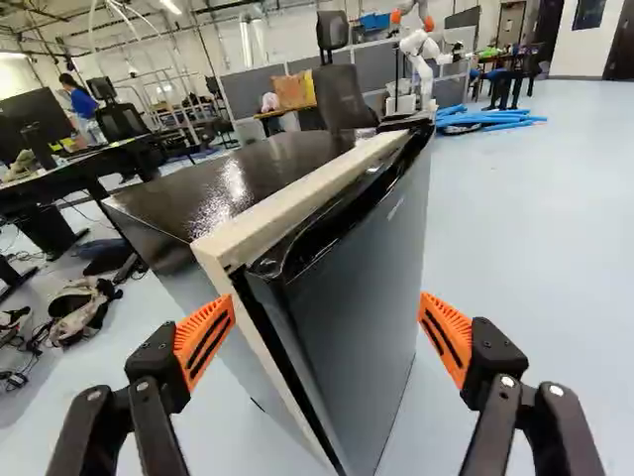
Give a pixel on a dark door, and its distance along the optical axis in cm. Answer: 367,297, 34.7 centimeters
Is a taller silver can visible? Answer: no
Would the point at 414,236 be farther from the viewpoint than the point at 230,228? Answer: yes
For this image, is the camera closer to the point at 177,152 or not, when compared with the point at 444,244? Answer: no
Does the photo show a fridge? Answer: yes
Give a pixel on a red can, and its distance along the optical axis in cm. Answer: I can't see the red can here.
